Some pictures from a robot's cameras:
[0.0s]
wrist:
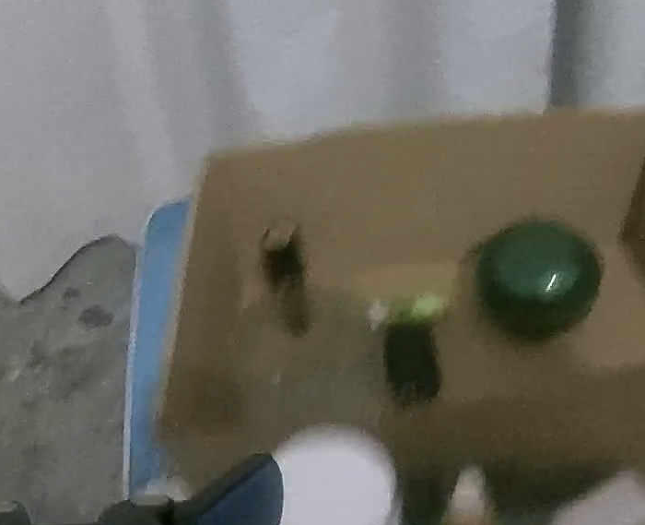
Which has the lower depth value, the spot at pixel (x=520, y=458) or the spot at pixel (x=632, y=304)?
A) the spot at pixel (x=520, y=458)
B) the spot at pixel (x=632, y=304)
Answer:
A)
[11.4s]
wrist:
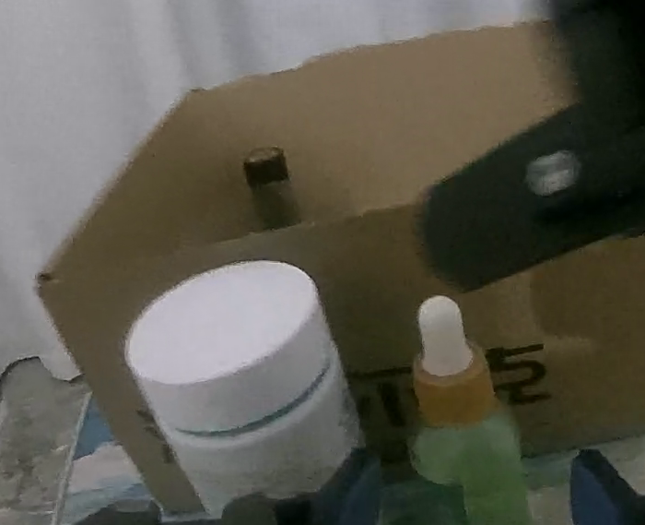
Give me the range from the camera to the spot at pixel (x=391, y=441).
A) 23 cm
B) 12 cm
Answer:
A)
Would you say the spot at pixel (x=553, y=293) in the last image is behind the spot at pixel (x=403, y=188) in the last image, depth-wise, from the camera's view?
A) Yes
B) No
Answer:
B)
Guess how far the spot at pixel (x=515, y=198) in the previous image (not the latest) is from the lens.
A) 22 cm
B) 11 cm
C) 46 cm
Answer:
C)
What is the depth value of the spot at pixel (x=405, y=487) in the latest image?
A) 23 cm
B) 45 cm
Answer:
A)
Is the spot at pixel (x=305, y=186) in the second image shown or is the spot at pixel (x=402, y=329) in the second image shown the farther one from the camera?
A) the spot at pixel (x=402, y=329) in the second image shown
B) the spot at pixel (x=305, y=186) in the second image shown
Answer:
B)
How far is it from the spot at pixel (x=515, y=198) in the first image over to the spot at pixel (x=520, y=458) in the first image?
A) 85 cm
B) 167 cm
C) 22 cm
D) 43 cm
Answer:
C)
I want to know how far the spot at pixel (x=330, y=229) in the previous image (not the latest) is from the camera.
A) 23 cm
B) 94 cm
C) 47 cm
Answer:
C)
